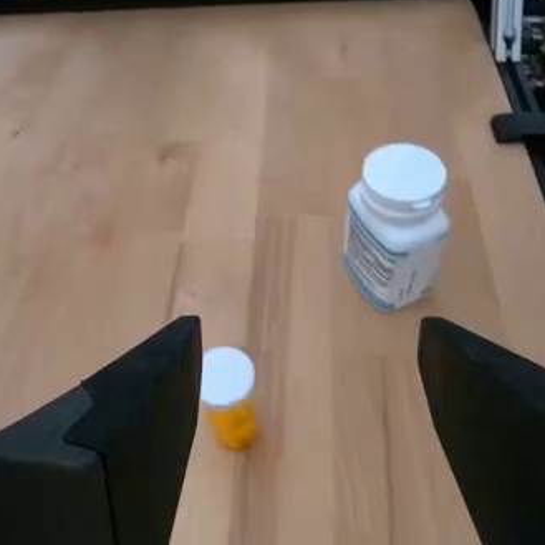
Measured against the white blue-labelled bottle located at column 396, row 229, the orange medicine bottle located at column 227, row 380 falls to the left in the image.
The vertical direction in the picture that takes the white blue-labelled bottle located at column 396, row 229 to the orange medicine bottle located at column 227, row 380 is down.
